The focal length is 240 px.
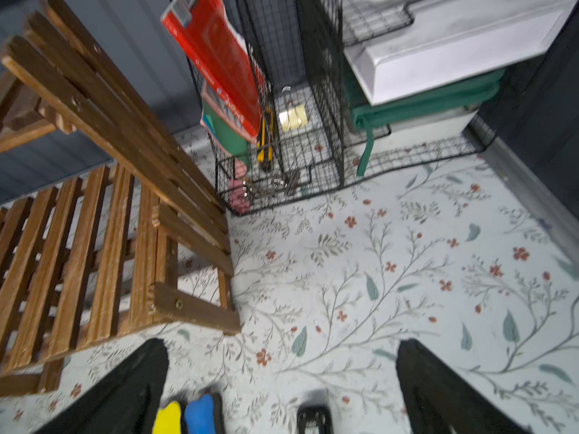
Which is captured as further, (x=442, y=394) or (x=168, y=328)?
(x=168, y=328)

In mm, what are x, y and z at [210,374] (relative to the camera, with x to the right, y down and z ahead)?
(-103, 190, 318)

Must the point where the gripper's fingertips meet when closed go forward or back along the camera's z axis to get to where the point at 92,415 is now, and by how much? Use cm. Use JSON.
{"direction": "back", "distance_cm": 3.6}

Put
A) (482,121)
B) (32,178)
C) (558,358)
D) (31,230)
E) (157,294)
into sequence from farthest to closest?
1. (32,178)
2. (482,121)
3. (31,230)
4. (558,358)
5. (157,294)

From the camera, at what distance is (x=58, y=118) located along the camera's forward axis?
0.546ft

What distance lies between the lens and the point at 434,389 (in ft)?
0.25

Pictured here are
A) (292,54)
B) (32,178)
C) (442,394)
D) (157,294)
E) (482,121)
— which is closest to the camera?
(442,394)

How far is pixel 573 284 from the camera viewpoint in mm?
280

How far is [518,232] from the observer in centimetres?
31.6

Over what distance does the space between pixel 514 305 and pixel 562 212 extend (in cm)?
15.5

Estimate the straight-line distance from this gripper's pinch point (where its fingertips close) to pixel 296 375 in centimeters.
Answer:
23.9

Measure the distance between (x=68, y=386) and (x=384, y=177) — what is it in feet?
1.83

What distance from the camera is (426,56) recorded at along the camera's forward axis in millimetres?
232

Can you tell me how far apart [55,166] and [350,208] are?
0.70 meters

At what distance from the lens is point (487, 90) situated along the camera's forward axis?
296mm

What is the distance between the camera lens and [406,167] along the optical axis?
392mm

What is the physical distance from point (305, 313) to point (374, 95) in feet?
0.84

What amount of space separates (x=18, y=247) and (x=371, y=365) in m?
0.44

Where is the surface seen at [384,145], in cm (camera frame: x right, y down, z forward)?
(14.6, -10.4, 38.1)

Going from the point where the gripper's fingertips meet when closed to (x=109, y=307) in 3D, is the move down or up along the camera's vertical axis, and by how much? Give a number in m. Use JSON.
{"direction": "down", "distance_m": 0.028}

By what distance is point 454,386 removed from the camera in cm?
7.0

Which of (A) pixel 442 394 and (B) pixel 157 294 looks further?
(B) pixel 157 294

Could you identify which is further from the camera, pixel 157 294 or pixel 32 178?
pixel 32 178

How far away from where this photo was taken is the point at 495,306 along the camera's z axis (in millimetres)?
286

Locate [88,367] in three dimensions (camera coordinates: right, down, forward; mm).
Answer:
(-299, 210, 359)

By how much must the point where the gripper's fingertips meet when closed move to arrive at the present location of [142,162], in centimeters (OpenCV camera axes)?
(-13.8, -9.7, 13.2)

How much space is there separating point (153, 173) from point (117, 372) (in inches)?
8.02
